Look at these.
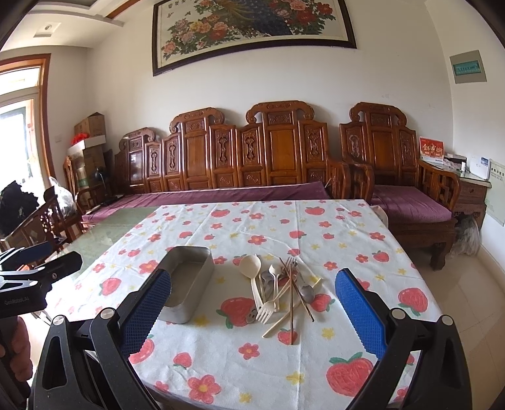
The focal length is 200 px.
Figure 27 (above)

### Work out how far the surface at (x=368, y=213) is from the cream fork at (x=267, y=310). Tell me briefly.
I'd say 57.0 cm.

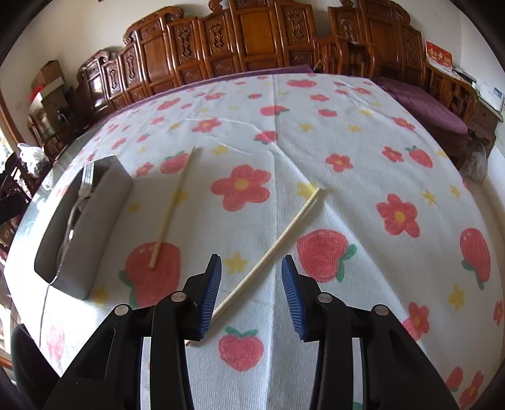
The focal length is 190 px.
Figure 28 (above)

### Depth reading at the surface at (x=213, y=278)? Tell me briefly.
Its depth is about 9.9 cm.

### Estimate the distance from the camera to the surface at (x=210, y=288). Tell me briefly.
It's roughly 9.0 cm from the lens.

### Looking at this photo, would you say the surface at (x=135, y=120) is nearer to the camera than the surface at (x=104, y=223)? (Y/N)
N

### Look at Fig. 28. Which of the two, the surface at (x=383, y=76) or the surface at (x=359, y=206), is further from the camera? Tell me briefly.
The surface at (x=383, y=76) is further away.

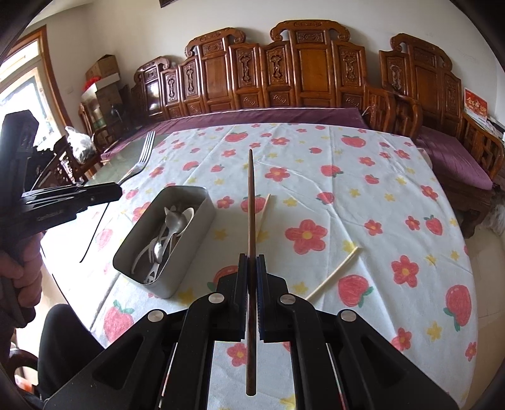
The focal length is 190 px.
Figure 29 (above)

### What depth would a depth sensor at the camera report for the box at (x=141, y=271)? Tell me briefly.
It's roughly 30.0 cm from the lens.

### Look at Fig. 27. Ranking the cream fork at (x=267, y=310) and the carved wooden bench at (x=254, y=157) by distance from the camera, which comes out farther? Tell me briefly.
The carved wooden bench sits farther back.

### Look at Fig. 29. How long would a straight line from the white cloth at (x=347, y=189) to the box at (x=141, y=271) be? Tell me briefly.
Close to 42.9 cm.

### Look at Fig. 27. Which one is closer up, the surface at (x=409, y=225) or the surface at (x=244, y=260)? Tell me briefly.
It looks like the surface at (x=244, y=260) is nearer.

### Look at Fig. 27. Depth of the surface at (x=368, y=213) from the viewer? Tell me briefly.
The surface at (x=368, y=213) sits about 68.7 cm away.

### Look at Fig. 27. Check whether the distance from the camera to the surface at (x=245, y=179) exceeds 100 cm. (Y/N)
Y

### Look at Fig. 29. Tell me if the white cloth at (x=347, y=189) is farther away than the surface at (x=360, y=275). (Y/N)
Y

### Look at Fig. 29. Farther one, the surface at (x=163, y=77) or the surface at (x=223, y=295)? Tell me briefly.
The surface at (x=163, y=77), by depth.

